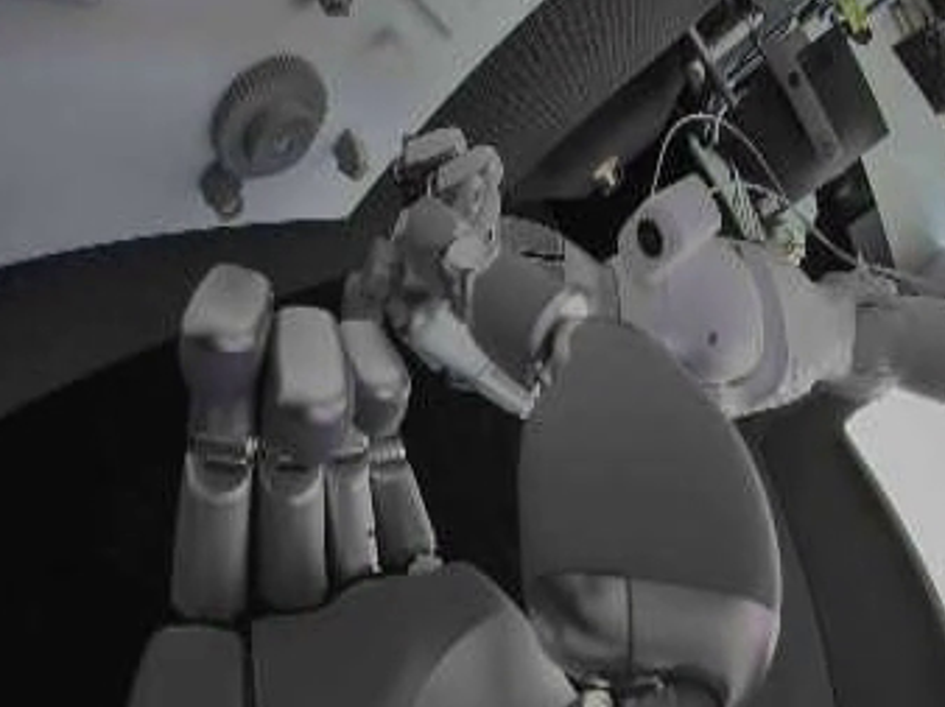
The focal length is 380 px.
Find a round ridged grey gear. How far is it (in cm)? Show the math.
Pixel: (272, 113)
Edge pixels: (239, 174), (298, 57)
Span in pixels = sqrt((298 - 239)**2 + (174 - 57)**2) = 131 px
Physical span ~ 5.5 cm
Distance from the camera = focal length * physical span / span in pixels = 380 * 5.5 / 131 = 16.0 cm
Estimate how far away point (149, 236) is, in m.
0.169
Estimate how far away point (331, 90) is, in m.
0.184
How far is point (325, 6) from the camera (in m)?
0.121
